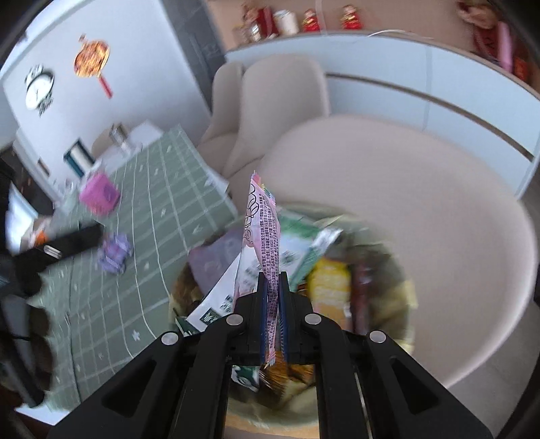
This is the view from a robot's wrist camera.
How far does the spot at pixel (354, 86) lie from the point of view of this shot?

62cm

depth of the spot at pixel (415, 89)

44cm

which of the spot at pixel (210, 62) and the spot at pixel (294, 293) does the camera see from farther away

the spot at pixel (210, 62)

